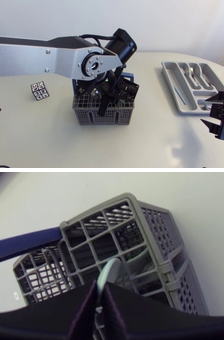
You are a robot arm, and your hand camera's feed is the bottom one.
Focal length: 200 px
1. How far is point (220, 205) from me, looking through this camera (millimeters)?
Roughly 194 mm.
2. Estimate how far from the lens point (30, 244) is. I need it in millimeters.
123 mm.
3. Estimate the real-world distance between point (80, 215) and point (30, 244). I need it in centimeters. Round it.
That's roughly 4 cm.
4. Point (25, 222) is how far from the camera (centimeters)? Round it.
Looks like 35 cm.
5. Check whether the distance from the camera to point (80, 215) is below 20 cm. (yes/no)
yes
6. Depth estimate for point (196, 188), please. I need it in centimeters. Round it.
Depth: 20 cm.
